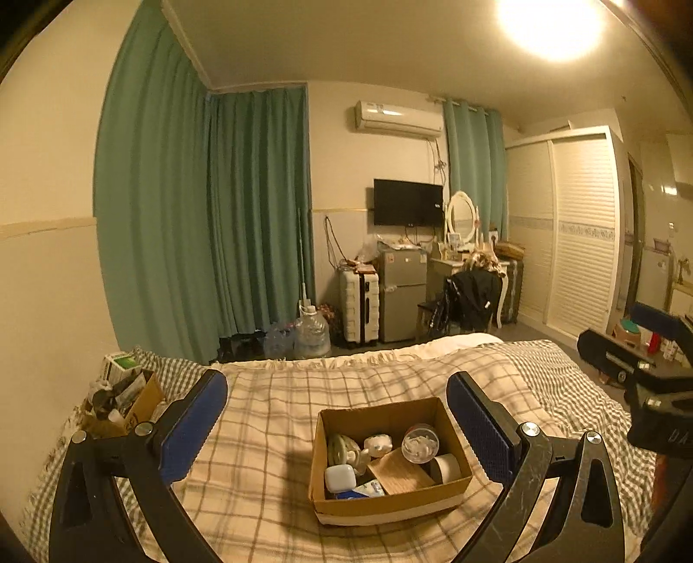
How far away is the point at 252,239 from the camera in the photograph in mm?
2323

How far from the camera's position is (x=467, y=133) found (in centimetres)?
226.1

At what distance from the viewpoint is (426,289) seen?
231.2 cm

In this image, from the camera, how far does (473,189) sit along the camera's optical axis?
2413 millimetres

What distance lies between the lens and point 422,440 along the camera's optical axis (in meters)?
0.371

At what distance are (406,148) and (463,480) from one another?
2.715m

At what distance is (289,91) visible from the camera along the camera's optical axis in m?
2.010

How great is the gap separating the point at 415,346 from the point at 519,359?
1.498 feet

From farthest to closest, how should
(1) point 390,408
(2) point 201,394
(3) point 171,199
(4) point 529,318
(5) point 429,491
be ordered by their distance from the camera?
(4) point 529,318 → (3) point 171,199 → (1) point 390,408 → (5) point 429,491 → (2) point 201,394

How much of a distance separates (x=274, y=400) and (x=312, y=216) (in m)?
2.040

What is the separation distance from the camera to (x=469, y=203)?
2408 millimetres

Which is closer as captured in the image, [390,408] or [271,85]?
[390,408]

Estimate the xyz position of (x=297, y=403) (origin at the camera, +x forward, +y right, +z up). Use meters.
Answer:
(0.557, -0.086, -0.240)

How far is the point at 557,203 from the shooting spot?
1824 mm

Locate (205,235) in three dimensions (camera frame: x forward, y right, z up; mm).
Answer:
(2094, -1138, 525)

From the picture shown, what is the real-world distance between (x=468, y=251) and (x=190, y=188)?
2545 mm

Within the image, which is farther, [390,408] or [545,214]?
[545,214]

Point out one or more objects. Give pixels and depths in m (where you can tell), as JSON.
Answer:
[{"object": "small fridge", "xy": [400, 295], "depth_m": 2.210}, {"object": "mirror", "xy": [461, 216]}, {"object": "open cardboard box", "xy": [390, 497], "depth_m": 0.257}, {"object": "plaid bed", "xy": [269, 433], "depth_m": 0.461}, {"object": "clear round container", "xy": [420, 442]}, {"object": "white suitcase", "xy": [359, 303], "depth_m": 2.141}]
